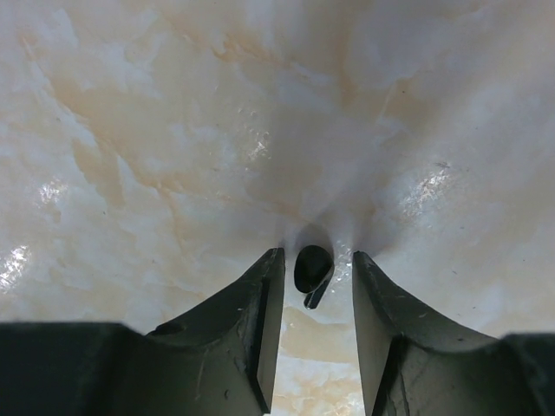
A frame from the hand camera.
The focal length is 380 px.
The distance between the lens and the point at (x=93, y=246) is 17 centimeters.
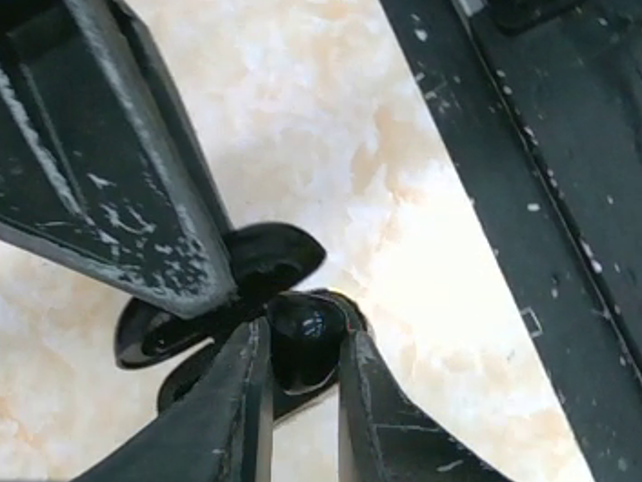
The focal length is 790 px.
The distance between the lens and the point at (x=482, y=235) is 39 centimeters.
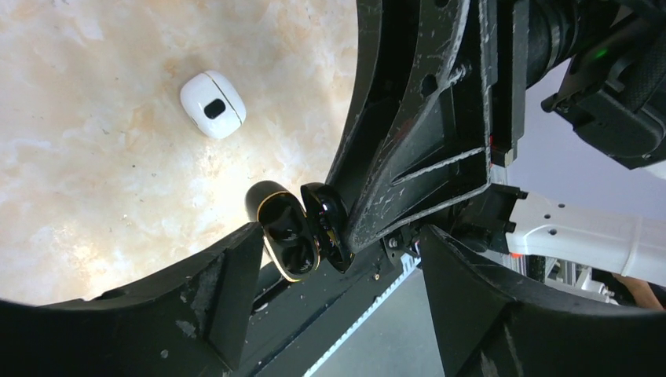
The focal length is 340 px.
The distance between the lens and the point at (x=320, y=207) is 15 centimeters.
